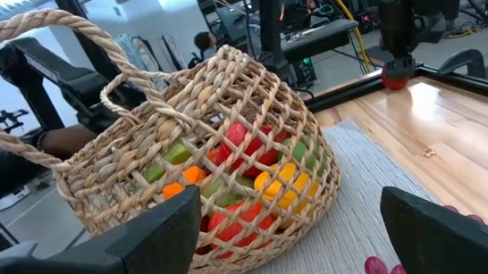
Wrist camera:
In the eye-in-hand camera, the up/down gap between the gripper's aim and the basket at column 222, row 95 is 7 millimetres up.
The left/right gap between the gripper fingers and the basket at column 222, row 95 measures 54 millimetres to the left.
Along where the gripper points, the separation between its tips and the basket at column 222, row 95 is 171 millimetres.
